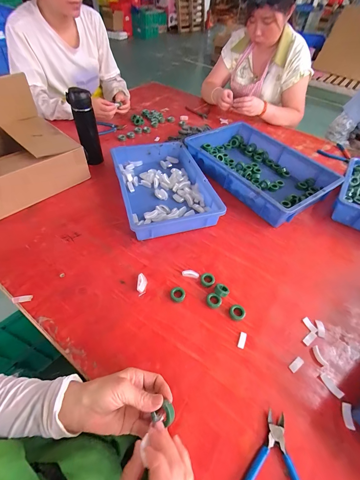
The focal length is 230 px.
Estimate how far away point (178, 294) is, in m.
0.476
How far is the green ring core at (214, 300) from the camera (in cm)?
47.5
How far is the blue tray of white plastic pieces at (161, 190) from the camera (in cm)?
67.7
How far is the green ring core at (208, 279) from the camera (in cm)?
50.8
